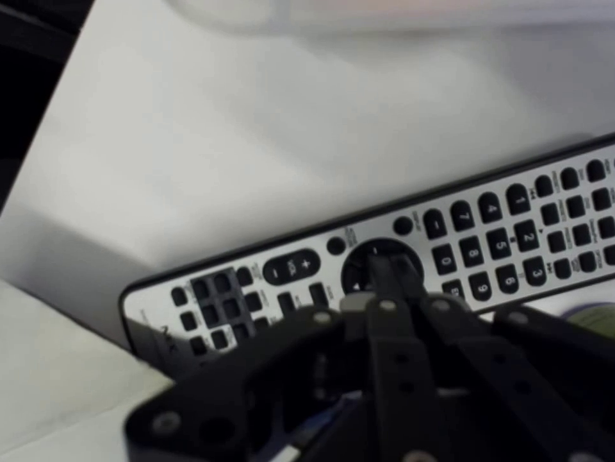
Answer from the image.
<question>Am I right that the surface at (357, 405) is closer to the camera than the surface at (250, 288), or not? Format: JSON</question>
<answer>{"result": true}</answer>
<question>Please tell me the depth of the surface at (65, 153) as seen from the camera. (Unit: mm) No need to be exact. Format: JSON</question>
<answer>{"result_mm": 188}</answer>
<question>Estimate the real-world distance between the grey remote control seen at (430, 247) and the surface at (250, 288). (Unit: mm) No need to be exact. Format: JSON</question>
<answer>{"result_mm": 71}</answer>
